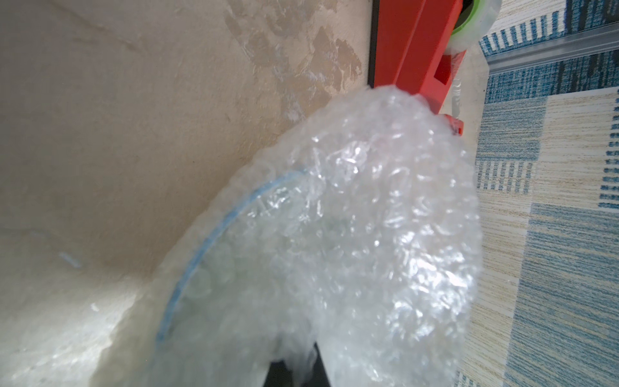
Camera distance of point (212, 91)? Report lengths in cm.
=> 11.5 cm.
Is point (485, 80) located more distant from the camera compared to point (135, 318)?
=> Yes.
What's the z-distance of point (157, 135) from the camera? Report lengths in cm.
=> Roughly 10.2 cm.
Depth reading at point (236, 151)? Report lengths in cm.
=> About 12.8 cm.
